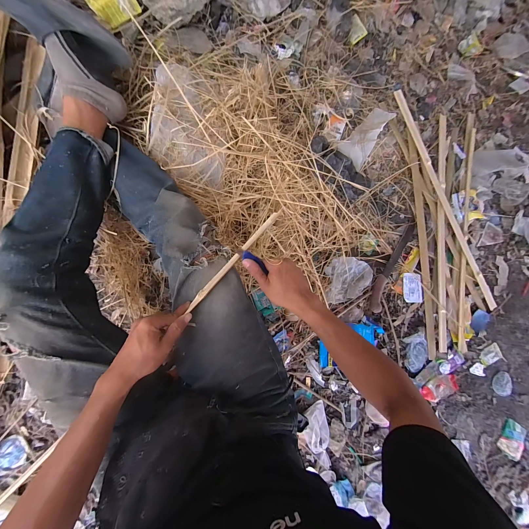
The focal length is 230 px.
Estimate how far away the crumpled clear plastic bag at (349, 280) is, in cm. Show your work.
Edge pixels: (324, 271), (373, 271)
Physical size ≈ 16.8 cm
Size in the image = 373 - 324 = 49 px
Distance from the camera = focal length · physical size / size in the image = 230 · 16.8 / 49 = 78.9 cm
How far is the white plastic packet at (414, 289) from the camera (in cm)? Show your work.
Edge pixels: (412, 273), (413, 303)
Physical size ≈ 11.2 cm
Size in the image = √((413 - 412)² + (303 - 273)²) = 30 px
Distance from the camera = focal length · physical size / size in the image = 230 · 11.2 / 30 = 85.9 cm
